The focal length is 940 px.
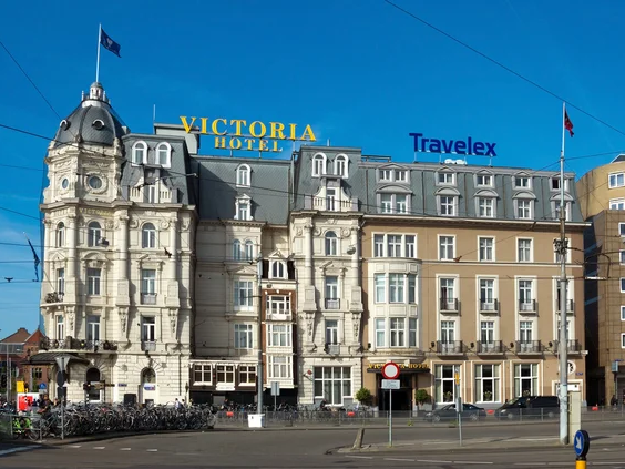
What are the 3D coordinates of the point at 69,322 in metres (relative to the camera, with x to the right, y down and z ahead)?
(-18.48, 6.65, 71.38)

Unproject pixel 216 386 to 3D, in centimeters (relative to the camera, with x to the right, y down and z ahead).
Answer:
(-748, 1184, 7331)

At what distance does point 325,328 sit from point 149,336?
14.1 meters

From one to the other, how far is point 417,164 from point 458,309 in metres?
12.8

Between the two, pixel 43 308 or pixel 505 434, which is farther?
pixel 43 308

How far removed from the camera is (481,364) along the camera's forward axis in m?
78.1

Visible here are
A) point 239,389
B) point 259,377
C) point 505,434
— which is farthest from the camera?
point 239,389

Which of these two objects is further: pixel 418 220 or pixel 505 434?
pixel 418 220

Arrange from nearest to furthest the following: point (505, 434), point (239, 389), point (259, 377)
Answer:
point (505, 434) → point (259, 377) → point (239, 389)

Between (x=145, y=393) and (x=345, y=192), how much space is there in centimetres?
2272

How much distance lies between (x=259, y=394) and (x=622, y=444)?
2853cm

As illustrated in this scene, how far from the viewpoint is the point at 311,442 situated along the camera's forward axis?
41313 mm

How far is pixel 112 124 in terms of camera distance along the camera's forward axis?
76.9 m

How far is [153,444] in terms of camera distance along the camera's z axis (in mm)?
39438

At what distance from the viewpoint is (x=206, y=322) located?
3027 inches

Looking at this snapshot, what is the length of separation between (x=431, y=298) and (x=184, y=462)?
5072 cm

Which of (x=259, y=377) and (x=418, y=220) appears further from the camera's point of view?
(x=418, y=220)

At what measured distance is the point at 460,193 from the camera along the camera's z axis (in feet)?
262

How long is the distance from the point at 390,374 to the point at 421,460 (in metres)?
5.62

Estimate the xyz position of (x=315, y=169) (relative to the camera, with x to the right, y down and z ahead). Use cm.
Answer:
(23, -546, 7844)

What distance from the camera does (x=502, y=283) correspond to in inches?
3115

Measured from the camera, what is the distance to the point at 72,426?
41.2 metres

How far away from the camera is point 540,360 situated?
260 feet
